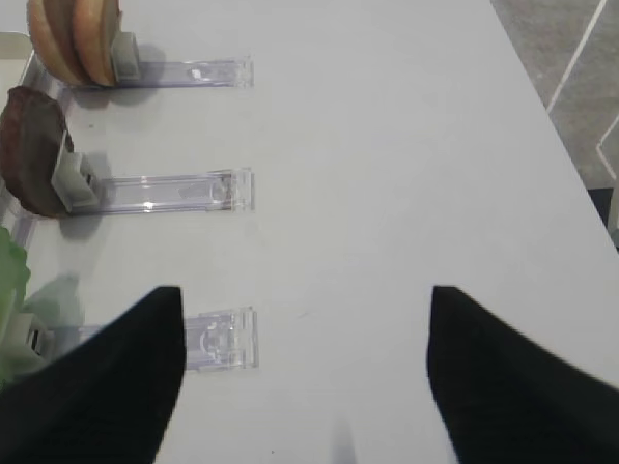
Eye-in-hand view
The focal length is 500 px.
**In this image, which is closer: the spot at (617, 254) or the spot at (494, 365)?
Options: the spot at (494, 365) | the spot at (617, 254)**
the spot at (494, 365)

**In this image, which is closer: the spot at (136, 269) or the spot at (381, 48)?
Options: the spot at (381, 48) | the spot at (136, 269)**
the spot at (136, 269)

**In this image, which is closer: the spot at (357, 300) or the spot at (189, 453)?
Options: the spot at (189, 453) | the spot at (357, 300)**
the spot at (189, 453)

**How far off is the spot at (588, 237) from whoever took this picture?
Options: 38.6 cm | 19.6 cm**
38.6 cm

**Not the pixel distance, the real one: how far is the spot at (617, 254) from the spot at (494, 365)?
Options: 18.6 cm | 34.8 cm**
34.8 cm

